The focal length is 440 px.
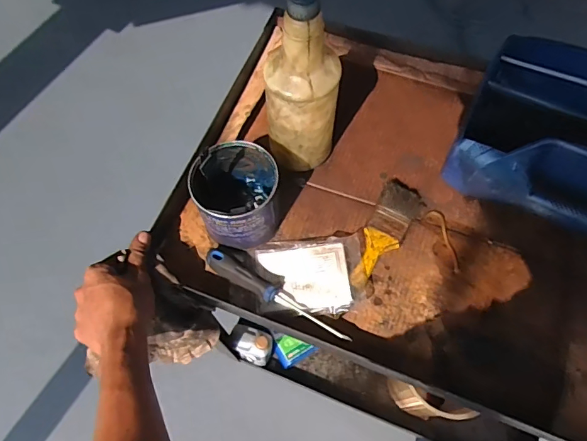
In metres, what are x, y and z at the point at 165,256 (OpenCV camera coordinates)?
(-0.156, 0.044, 0.534)

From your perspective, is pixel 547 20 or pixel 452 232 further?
pixel 547 20

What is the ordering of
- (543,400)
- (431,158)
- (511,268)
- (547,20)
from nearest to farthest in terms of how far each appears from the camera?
(543,400)
(511,268)
(431,158)
(547,20)

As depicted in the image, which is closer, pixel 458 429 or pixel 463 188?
pixel 463 188

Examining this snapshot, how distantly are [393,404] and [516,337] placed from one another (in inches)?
29.28

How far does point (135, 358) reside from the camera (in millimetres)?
395

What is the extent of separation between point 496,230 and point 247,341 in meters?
0.664

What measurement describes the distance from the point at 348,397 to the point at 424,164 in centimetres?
80.8

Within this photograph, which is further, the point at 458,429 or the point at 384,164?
the point at 458,429

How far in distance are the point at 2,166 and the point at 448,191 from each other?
65.95 inches

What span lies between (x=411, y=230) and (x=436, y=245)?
36 millimetres

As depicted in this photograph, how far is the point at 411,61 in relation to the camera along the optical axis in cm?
68.8

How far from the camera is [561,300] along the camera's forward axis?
0.539 meters

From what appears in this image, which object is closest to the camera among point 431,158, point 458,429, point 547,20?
point 431,158

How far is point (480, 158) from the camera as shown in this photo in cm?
51.8

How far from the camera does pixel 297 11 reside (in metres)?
0.414

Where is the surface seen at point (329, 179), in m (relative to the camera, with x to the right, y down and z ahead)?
(0.049, -0.056, 0.608)

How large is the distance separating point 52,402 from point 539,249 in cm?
135.0

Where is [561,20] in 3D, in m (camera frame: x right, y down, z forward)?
(1.190, -0.889, 2.038)

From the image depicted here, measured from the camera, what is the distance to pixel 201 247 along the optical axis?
56.4cm

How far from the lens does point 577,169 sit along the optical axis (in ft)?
1.662

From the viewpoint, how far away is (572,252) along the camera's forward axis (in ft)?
1.880

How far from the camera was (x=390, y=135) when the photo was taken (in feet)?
2.099
